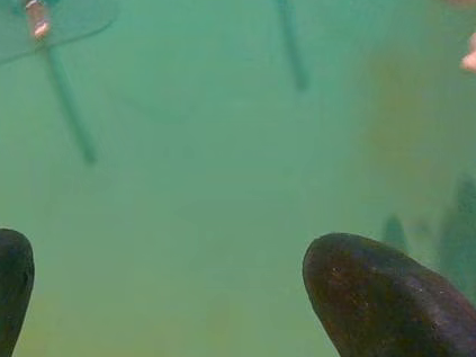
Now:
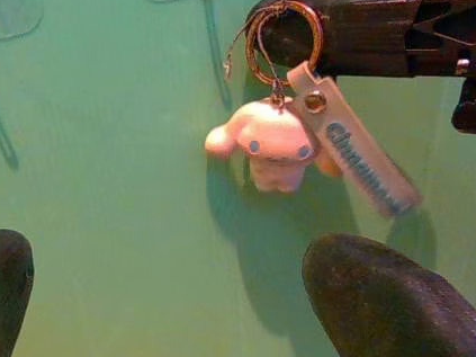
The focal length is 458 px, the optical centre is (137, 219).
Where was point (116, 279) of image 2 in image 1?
[189, 264]
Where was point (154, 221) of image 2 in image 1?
[226, 206]
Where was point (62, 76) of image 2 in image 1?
[136, 69]
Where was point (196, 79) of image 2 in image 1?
[267, 62]
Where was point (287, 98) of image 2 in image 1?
moved
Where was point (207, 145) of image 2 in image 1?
moved
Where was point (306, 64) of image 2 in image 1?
moved
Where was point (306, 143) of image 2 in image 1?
moved
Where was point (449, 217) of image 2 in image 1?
out of view
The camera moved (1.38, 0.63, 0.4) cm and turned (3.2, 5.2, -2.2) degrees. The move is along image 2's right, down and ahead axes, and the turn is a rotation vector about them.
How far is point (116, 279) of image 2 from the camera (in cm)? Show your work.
Same point in image 1: (189, 264)
Lens distortion: small
With the camera's turn undone = (189, 264) rotated by (-3.2, -5.2, 2.2) degrees = (145, 291)
Parallax in x = 145 − 116 = 29 px
Pixels from centre = 145 − 137 = 8 px
Depth = (focal length × move right − pixels from centre × move ahead) / parallax = (458 × 1.38 − 8 × 0.4) / 29 = (632.04 − 3.2) / 29 = 628.84 / 29 = 21.7 cm
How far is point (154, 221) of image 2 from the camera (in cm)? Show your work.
Same point in image 1: (226, 206)
Lens distortion: small
With the camera's turn undone = (226, 206) rotated by (-3.2, -5.2, 2.2) degrees = (183, 234)
Parallax in x = 183 − 154 = 29 px
Pixels from centre = 183 − 137 = 46 px
Depth = (focal length × move right − pixels from centre × move ahead) / parallax = (458 × 1.38 − 46 × 0.4) / 29 = (632.04 − 18.4) / 29 = 613.64 / 29 = 21.2 cm
